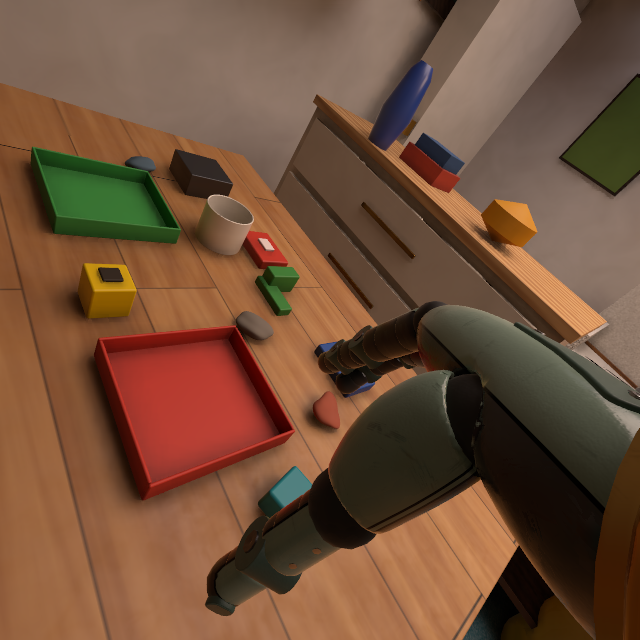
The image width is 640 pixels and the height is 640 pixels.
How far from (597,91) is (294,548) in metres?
4.357

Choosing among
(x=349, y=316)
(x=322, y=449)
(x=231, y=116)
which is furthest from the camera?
(x=231, y=116)

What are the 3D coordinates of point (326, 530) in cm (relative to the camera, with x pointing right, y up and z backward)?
(0.1, -4.8, -8.4)

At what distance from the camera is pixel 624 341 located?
104.16 inches

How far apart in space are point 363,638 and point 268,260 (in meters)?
0.587

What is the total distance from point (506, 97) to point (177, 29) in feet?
7.682

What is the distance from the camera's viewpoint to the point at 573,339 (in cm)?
112.3

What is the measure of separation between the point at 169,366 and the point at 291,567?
41.6cm

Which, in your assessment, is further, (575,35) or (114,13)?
(575,35)

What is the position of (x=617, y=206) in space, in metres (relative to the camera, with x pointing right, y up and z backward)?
(2.507, 0.956, -3.106)

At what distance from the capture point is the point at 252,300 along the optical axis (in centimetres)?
65.3

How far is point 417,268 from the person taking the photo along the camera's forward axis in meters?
1.470

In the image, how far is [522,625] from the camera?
132.7 cm

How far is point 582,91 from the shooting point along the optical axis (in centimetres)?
321.5

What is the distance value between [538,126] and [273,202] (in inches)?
142.27

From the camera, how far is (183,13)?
5.712 feet

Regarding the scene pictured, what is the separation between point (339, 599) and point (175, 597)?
16.7cm

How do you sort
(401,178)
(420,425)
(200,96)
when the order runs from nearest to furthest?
(420,425) < (401,178) < (200,96)

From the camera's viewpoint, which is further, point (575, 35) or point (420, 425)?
point (575, 35)

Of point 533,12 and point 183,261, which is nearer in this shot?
point 183,261

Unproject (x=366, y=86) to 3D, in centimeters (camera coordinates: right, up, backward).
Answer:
(32.6, 164.0, -258.8)

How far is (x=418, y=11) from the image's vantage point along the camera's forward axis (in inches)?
93.33

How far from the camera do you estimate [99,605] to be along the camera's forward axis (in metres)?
0.288
